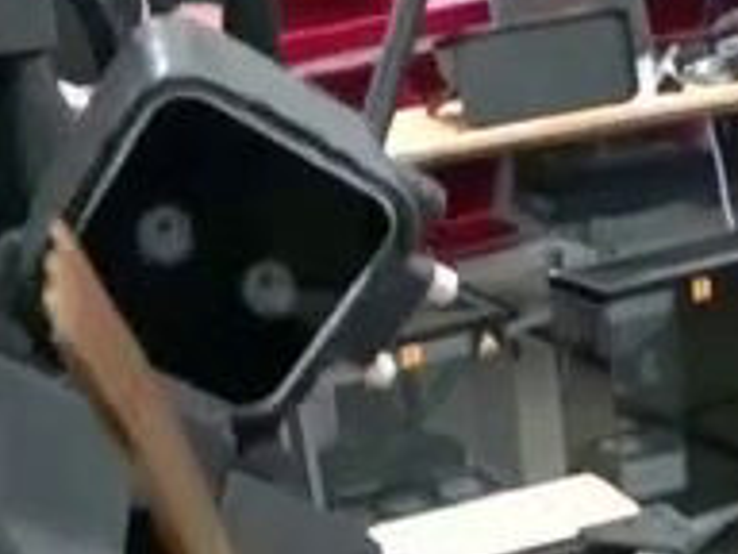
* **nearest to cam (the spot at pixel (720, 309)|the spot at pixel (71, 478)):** the spot at pixel (71, 478)
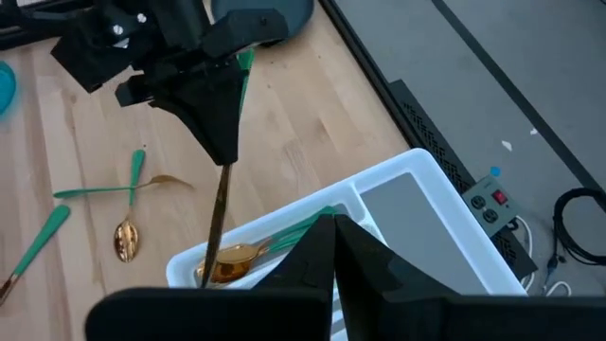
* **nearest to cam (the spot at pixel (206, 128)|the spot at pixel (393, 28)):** the spot at pixel (206, 128)
